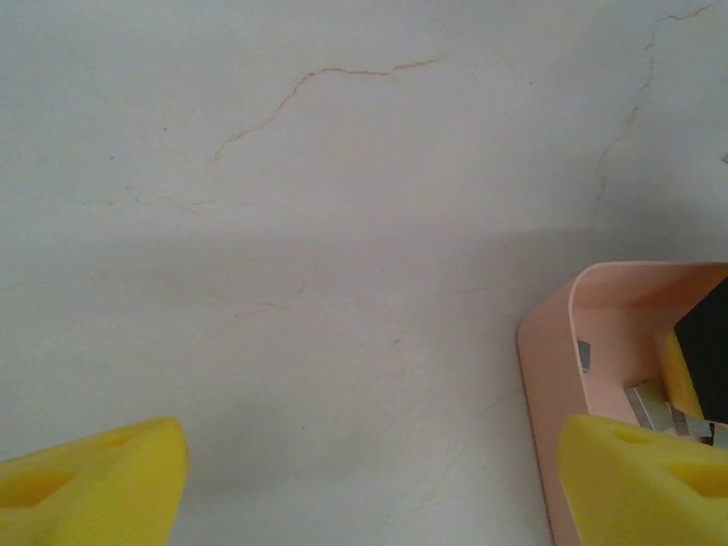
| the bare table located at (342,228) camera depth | 19cm |
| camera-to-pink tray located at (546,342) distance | 16cm |
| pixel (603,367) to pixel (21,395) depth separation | 5cm |
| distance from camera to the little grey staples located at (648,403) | 19cm |
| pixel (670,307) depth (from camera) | 21cm |
